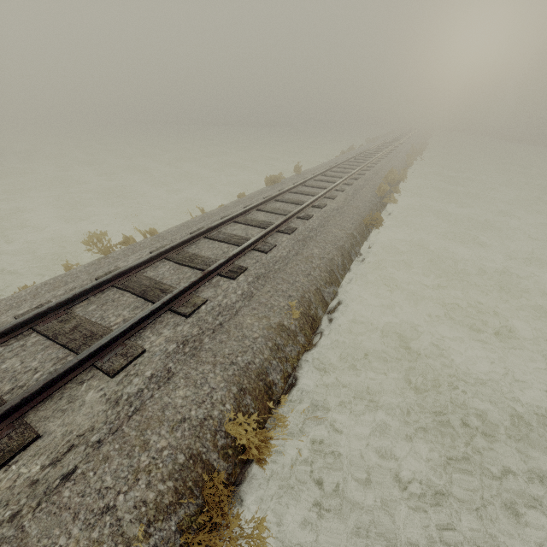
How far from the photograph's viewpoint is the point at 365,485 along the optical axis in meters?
3.62

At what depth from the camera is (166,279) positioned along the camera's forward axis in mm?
5758

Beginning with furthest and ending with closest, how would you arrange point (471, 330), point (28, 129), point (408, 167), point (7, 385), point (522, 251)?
point (28, 129)
point (408, 167)
point (522, 251)
point (471, 330)
point (7, 385)

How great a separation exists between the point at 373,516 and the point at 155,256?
5.97m

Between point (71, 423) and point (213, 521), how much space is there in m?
1.92

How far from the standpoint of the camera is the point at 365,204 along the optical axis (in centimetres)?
1130

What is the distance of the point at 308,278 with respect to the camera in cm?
623

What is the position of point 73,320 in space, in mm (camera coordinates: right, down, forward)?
(-3332, 774, 4547)

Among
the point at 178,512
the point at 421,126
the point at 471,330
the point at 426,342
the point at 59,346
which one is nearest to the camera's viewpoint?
the point at 178,512

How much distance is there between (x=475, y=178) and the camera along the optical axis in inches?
859

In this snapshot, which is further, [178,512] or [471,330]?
[471,330]

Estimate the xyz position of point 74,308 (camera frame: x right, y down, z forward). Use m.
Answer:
(-3.55, 0.63, 4.89)

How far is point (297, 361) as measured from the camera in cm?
482

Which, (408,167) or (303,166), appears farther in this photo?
(303,166)

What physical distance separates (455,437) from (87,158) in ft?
101

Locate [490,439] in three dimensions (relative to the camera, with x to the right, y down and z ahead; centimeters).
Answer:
(334, 256, 421)

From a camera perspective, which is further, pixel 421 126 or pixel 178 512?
pixel 421 126

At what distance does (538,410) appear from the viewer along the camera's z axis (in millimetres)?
4676

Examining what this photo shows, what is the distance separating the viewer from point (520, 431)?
14.3 feet

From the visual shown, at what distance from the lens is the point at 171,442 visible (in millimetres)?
3115
